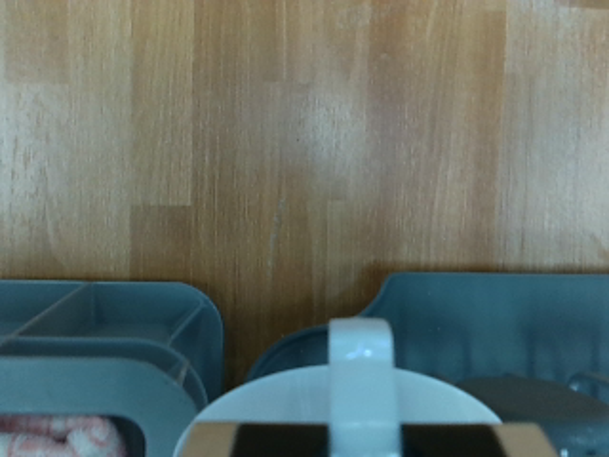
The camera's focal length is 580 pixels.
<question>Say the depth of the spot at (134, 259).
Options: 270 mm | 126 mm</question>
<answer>270 mm</answer>
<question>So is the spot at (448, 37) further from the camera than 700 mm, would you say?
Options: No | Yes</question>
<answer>No</answer>
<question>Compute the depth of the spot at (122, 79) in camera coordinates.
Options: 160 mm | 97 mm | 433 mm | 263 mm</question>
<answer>263 mm</answer>
